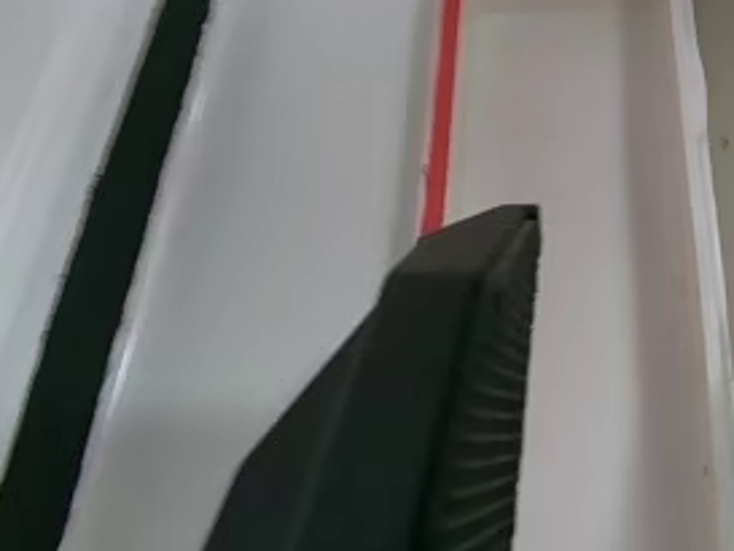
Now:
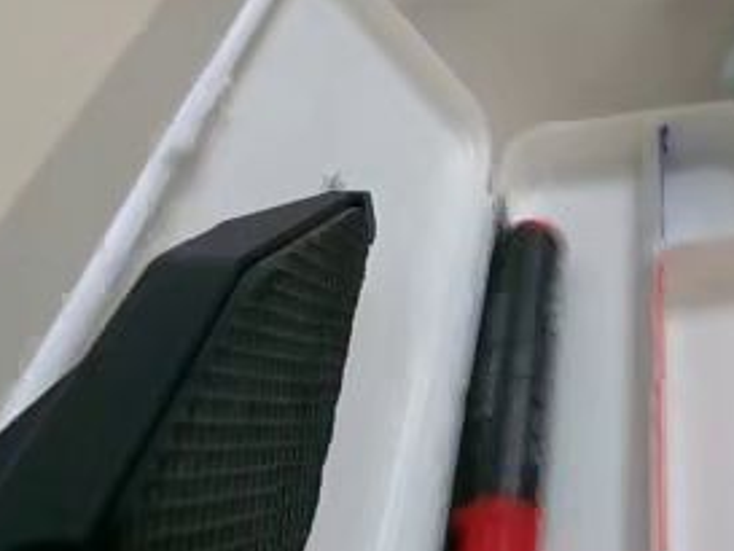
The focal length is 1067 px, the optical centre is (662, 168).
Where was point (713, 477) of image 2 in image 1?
hidden
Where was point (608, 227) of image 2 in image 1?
out of view
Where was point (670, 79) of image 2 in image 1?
out of view
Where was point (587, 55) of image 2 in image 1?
out of view
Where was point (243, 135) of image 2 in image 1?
out of view
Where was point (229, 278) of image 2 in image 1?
on the gripper
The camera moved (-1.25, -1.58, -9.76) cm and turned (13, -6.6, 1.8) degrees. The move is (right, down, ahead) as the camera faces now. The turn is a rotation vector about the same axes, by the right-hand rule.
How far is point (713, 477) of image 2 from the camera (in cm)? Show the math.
Match in image 1: hidden, so can't triangulate
Depth by eye ≈ 23.5 cm
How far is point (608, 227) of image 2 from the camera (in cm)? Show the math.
Match in image 1: out of view, so can't triangulate
Depth by eye ≈ 30.5 cm
